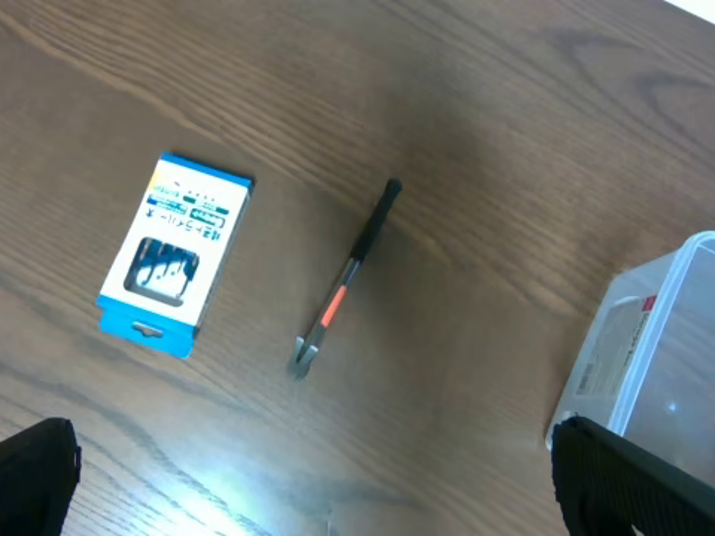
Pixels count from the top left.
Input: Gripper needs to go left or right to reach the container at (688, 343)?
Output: That's right.
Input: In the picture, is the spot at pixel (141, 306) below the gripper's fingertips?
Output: No.
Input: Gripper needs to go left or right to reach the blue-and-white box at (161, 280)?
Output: That's left.
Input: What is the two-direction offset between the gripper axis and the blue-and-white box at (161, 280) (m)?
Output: It's 0.122 meters left and 0.103 meters down in the gripper's frame.
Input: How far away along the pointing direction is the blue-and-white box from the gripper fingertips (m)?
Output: That'd be 0.263 meters.
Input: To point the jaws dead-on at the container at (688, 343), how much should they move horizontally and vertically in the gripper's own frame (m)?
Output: The in-plane displacement from the gripper axis to the container at (688, 343) amounts to 0.314 meters right and 0.163 meters down.
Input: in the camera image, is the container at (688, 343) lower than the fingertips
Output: No.
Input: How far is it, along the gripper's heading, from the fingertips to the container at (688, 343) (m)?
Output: Roughly 0.266 meters ahead of the tips.
